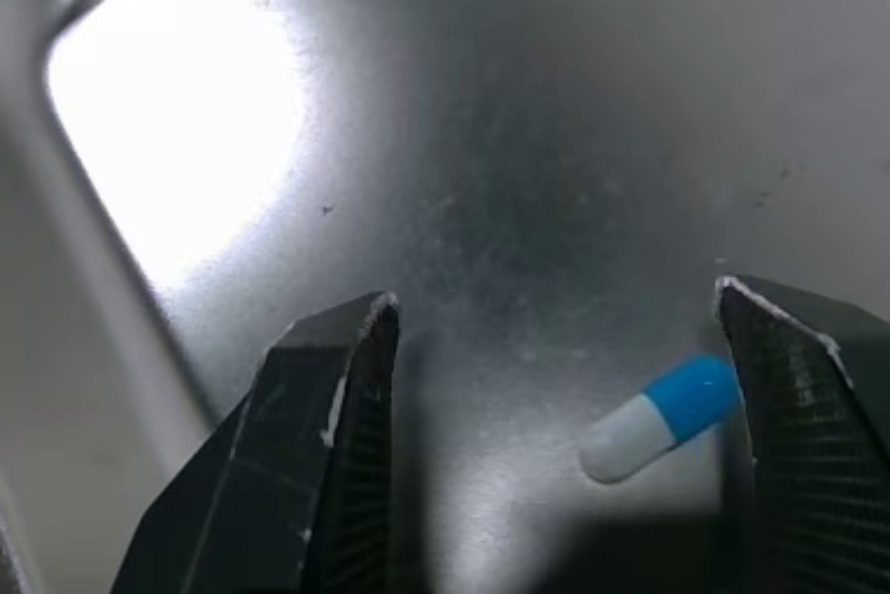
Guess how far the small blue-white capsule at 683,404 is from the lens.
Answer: around 10.9cm
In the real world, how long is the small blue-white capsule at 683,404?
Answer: around 2.1cm
